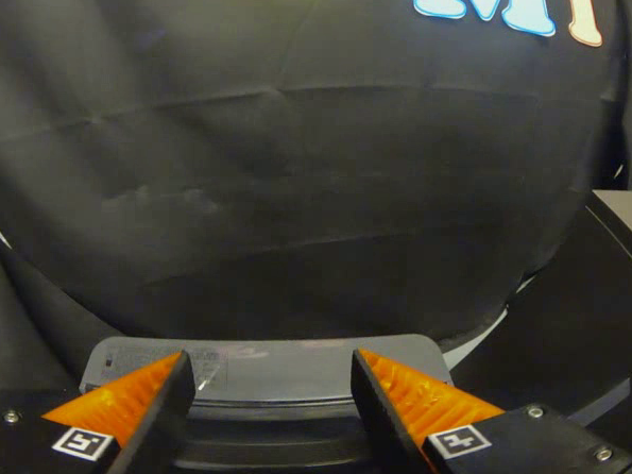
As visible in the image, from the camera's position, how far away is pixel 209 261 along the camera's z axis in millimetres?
708

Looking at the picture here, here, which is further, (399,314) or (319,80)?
(399,314)

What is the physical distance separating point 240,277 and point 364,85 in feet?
1.742

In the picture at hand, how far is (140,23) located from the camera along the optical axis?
16.07 inches

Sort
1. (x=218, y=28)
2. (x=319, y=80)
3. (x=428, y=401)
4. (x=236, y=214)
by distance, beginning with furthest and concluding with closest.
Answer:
1. (x=236, y=214)
2. (x=319, y=80)
3. (x=218, y=28)
4. (x=428, y=401)

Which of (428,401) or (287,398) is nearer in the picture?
(428,401)

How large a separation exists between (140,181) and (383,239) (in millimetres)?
545

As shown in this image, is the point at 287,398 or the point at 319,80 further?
the point at 319,80

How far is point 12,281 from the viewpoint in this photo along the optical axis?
46.4cm

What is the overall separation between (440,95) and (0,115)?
82.4 centimetres

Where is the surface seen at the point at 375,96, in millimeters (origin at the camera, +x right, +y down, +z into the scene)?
(120, -305, 610)

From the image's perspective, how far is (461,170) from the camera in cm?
74.3

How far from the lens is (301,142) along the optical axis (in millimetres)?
628

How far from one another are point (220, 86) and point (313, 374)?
0.520 meters

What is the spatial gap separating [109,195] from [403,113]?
1.936 feet

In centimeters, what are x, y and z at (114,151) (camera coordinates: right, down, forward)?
(-34.4, -16.6, 50.8)

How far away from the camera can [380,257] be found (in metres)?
0.836

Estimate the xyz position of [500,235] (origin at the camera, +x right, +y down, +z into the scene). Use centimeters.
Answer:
(53.8, 0.3, 91.0)

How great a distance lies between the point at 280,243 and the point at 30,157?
53.6cm

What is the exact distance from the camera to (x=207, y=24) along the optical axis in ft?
1.498

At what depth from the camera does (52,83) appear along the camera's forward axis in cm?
38.3

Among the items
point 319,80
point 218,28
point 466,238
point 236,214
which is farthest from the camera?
point 466,238

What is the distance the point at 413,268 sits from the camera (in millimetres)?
890
